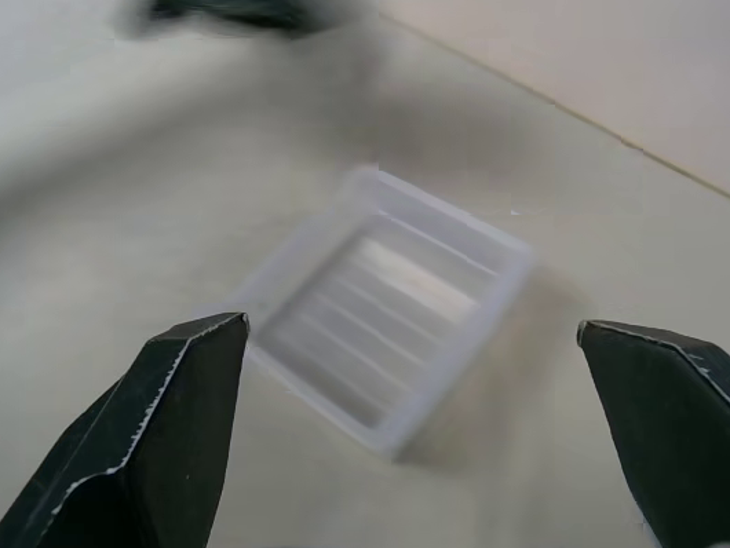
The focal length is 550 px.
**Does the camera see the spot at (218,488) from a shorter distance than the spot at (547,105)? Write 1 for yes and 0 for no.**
1

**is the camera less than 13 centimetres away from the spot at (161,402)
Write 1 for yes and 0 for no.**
1

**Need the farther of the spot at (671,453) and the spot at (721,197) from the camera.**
the spot at (721,197)

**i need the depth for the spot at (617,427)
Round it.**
9 centimetres

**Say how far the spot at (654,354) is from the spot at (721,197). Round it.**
27 centimetres

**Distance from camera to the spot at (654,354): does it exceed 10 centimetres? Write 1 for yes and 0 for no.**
0

